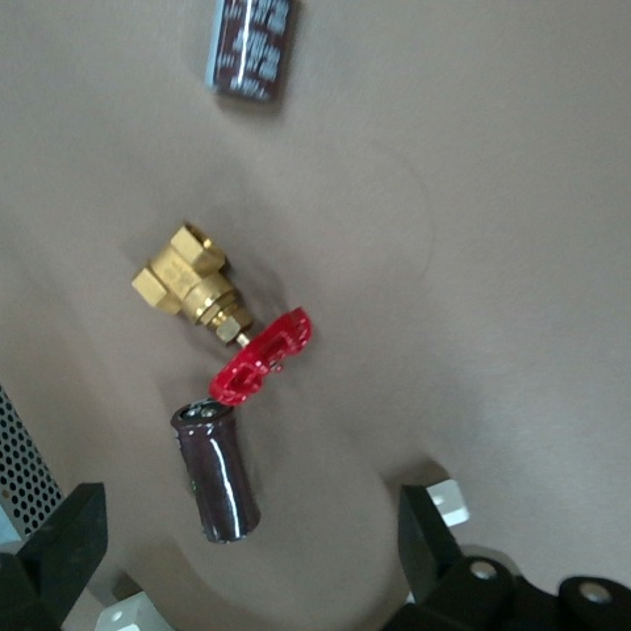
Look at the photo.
The off-center distance of the dark brown electrolytic capacitor near (x=205, y=423) from the gripper centerline is twenty-four millimetres to the left.
In the end effector's frame, the dark brown electrolytic capacitor near (x=205, y=423)'s up/down displacement from the approach line is twelve millimetres up.
Only counting the approach direction, the dark brown electrolytic capacitor near (x=205, y=423) is forward of the fingertip plane by sixty millimetres.
